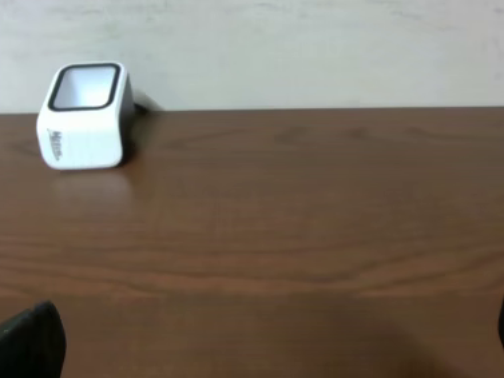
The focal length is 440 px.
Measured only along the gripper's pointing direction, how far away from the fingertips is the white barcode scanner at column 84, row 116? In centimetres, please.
Approximately 37 cm.

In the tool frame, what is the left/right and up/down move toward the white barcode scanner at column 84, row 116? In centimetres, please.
The alignment correction needed for the white barcode scanner at column 84, row 116 in the end effector's frame is 20 cm left and 6 cm down.

